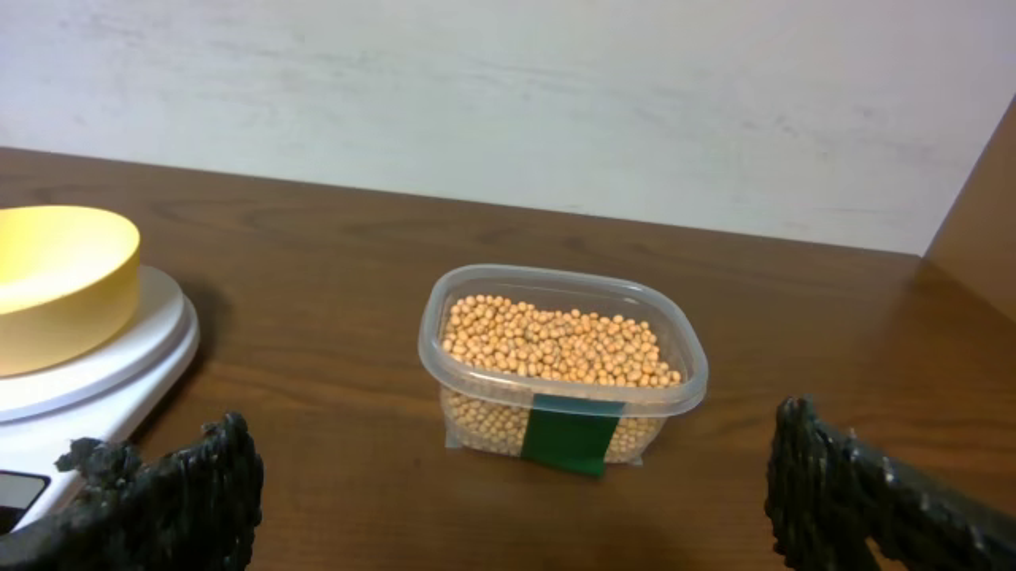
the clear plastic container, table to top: 7.2 cm
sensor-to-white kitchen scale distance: 27.3 cm
